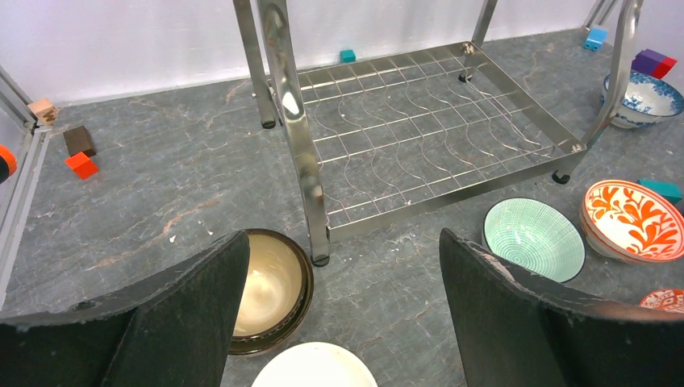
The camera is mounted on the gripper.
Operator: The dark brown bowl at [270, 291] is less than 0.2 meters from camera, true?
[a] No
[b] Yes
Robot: a
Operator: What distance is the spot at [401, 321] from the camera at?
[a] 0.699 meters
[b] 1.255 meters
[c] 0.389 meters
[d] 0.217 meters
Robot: c
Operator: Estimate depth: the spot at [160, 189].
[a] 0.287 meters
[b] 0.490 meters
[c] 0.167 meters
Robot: b
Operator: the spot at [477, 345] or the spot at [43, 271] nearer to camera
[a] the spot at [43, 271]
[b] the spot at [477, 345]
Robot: b
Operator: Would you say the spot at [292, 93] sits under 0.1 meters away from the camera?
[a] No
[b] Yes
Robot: a
